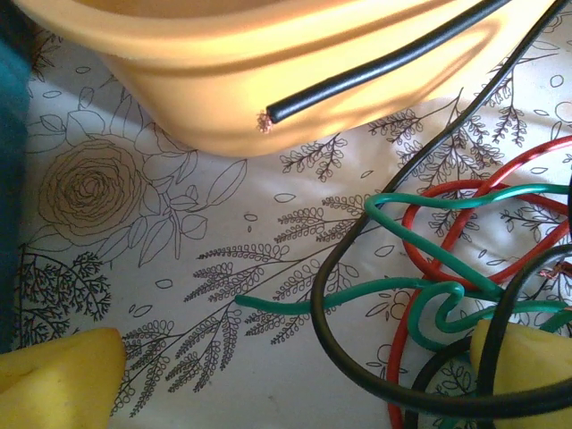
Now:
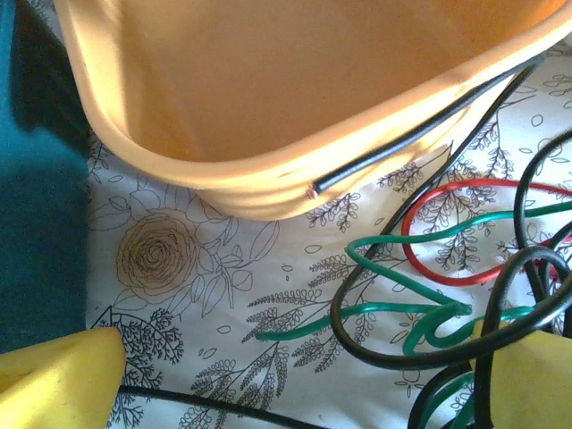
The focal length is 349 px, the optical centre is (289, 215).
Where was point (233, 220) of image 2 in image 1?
[192, 155]
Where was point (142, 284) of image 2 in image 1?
[68, 221]
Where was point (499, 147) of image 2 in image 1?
[511, 106]
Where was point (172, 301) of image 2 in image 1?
[103, 244]
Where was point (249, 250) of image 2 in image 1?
[207, 192]
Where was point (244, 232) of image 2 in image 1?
[203, 171]
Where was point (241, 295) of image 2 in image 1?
[191, 244]
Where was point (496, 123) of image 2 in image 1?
[511, 79]
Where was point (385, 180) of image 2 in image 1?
[378, 128]
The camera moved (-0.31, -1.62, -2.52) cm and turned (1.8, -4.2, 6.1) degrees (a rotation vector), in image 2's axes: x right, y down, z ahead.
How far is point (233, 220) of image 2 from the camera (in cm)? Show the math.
Match in image 1: (192, 155)
Lens distortion: small
Without the rotation = (192, 155) rotated by (-1.8, 4.2, -6.1) degrees = (214, 176)
Parallax in y = 176 - 220 = -44 px
Pixels from centre = 176 - 215 = -39 px
Depth = (focal length * move down - pixels from centre * move ahead) / parallax = (349 * (-1.62) - (-39) * (-2.52)) / (-44) = (-565.38 - 98.28) / (-44) = -663.66 / (-44) = 15.1 cm
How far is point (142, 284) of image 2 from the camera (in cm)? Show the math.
Match in image 1: (68, 221)
Lens distortion: small
Without the rotation = (68, 221) rotated by (-1.8, 4.2, -6.1) degrees = (104, 253)
Parallax in x = 104 - 142 = -38 px
Pixels from centre = 104 - 289 = -185 px
Depth = (focal length * move right - pixels from centre * move ahead) / parallax = (349 * (-0.31) - (-185) * (-2.52)) / (-38) = (-108.19 - 466.2) / (-38) = -574.39 / (-38) = 15.1 cm
